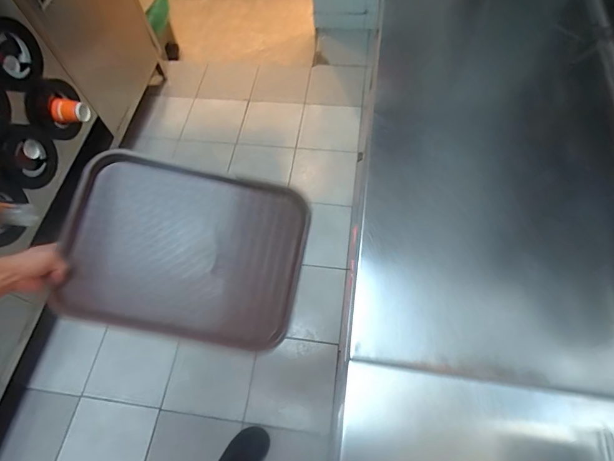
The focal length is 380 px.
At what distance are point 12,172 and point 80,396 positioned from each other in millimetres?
777

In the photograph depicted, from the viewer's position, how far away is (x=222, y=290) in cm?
67.4

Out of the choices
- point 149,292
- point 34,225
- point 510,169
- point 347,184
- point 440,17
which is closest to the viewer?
point 149,292

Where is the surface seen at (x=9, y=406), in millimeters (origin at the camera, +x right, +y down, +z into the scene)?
(-1010, 595, 1277)

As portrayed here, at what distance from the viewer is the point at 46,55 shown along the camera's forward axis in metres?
1.180

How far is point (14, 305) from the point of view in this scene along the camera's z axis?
1228mm

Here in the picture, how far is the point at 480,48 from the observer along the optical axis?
4.119ft

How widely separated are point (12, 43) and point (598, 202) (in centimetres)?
153.2

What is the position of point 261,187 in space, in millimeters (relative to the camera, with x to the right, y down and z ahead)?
(-86, -81, 716)

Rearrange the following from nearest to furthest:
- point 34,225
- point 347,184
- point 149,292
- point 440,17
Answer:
point 149,292 < point 34,225 < point 440,17 < point 347,184

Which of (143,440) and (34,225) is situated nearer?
(34,225)

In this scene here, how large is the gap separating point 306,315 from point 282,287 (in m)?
0.749

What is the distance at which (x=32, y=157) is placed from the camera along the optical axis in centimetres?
117.2

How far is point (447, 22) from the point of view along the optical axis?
4.135 feet

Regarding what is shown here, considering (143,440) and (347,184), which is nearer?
(143,440)

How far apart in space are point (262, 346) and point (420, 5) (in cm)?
114.3

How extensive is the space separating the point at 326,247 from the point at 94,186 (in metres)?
1.077

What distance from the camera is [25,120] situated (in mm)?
1166

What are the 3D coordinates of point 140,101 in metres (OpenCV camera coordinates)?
(-0.833, -0.645, 1.887)

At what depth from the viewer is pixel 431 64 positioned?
1322 mm

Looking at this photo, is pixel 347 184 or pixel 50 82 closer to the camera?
pixel 50 82

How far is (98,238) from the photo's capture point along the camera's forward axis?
66.3 centimetres

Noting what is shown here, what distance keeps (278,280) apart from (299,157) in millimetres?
1123
